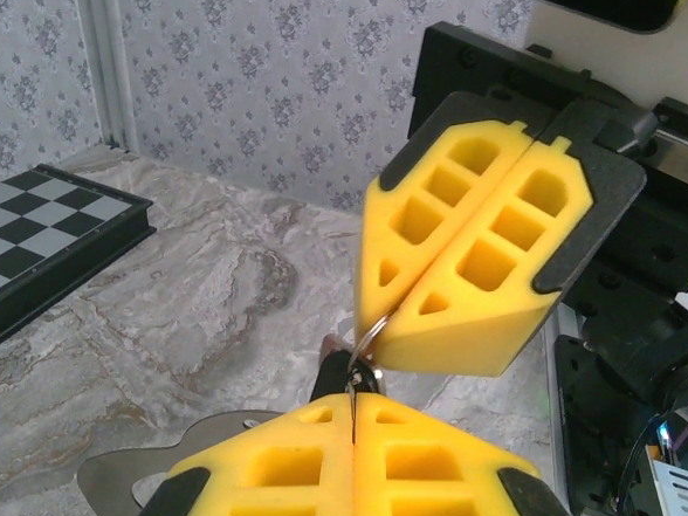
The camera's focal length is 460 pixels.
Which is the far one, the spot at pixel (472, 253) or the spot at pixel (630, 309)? Probably the spot at pixel (630, 309).
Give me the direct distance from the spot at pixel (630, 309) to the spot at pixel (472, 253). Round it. I'd say 3 inches.
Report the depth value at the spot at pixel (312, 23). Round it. Approximately 25 inches.
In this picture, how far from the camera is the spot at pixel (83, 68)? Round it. Around 28 inches.
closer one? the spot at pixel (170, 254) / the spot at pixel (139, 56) I'd say the spot at pixel (170, 254).
